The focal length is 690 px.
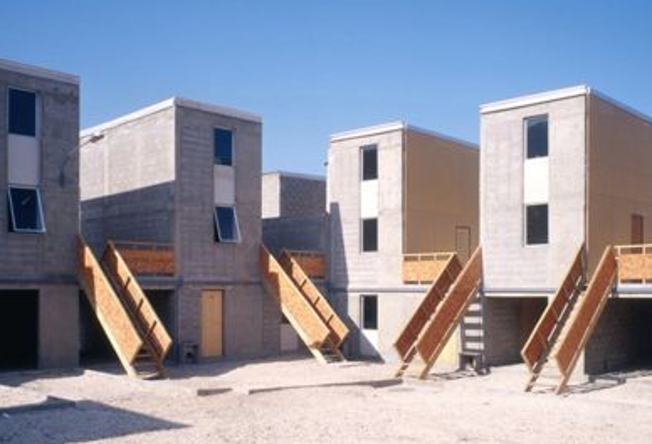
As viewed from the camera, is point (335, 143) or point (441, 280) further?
point (335, 143)

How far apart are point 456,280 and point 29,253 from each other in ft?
47.7

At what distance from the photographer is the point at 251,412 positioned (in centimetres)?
1597

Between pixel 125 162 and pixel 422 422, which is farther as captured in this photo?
pixel 125 162

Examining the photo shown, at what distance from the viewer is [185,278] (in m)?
24.9

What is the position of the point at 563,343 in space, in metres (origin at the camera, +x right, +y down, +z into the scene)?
(6.62, 3.45, 20.14)

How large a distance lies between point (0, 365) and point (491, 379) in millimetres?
16644

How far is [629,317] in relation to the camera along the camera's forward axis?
25984 mm

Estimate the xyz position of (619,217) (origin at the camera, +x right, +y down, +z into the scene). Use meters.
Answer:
(10.08, -0.12, 25.15)

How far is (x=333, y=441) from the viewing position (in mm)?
13290

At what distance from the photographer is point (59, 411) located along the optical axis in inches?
610

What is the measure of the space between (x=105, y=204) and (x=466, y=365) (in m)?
15.9

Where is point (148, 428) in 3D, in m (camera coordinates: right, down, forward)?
(-3.72, 4.32, 14.07)

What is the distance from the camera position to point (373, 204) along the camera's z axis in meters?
28.7

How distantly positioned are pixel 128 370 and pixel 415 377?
29.6ft

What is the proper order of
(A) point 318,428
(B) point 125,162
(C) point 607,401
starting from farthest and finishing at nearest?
1. (B) point 125,162
2. (C) point 607,401
3. (A) point 318,428

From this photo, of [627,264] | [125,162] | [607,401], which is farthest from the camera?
[125,162]

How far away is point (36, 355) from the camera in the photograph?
2183cm

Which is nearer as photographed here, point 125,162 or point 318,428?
point 318,428

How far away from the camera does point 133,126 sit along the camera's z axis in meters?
27.0

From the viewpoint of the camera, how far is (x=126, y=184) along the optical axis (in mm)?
27242

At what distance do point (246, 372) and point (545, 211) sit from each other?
37.4ft

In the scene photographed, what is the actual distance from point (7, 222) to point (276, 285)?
34.0ft
